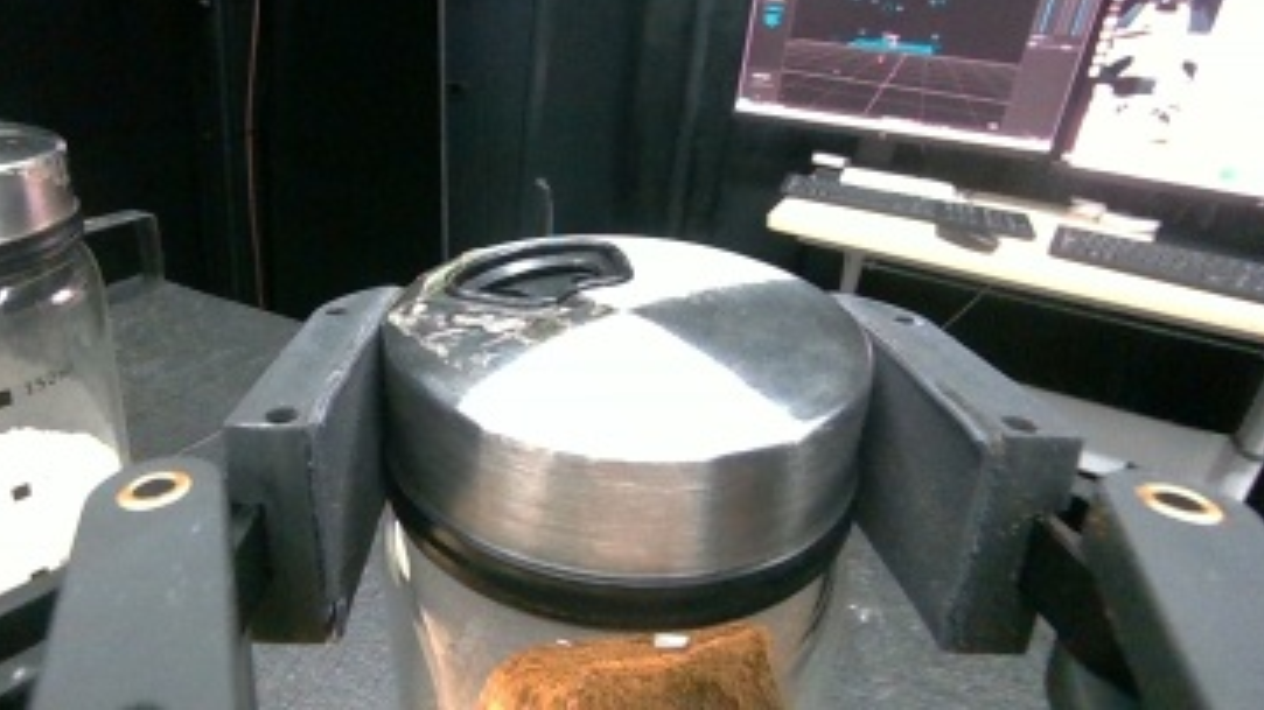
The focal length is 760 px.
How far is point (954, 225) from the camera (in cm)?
121.2
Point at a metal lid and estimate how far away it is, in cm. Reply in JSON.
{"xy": [628, 382], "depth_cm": 7.8}
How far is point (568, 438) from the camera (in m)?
0.070
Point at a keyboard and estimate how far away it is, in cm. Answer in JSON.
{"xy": [1220, 274], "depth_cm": 106.4}
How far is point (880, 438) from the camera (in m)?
0.085
